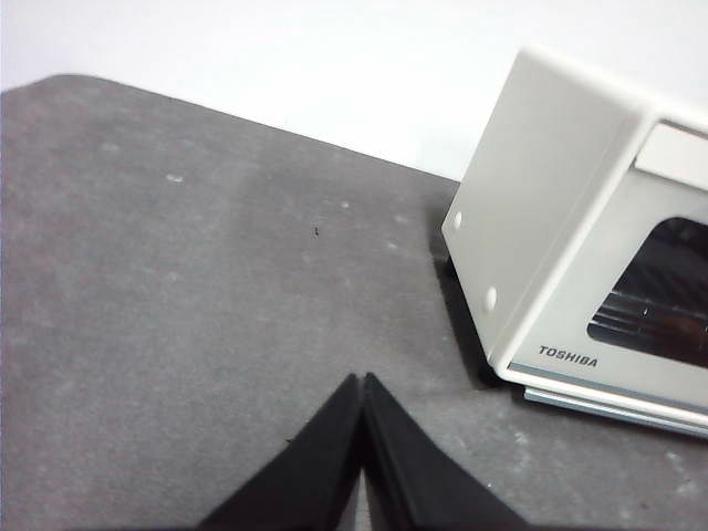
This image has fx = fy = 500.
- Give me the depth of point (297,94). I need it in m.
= 0.680
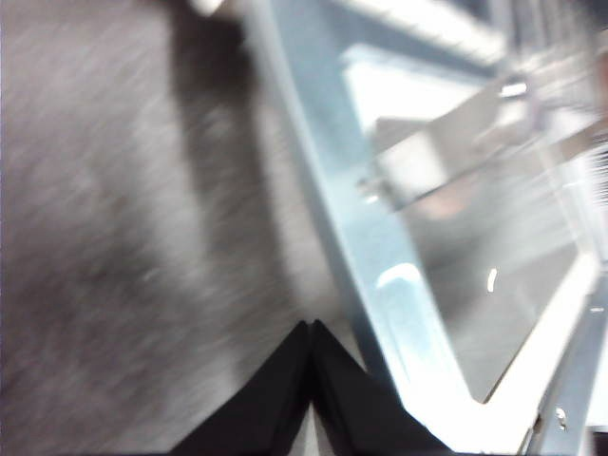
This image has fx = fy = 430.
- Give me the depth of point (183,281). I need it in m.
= 0.129
